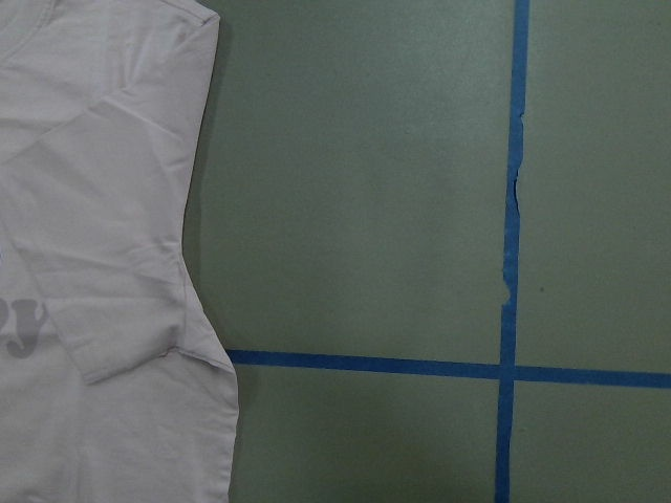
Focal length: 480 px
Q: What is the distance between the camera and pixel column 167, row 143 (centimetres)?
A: 35.0
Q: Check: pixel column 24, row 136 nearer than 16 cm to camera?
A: No
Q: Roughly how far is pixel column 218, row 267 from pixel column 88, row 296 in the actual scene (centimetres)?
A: 9.5
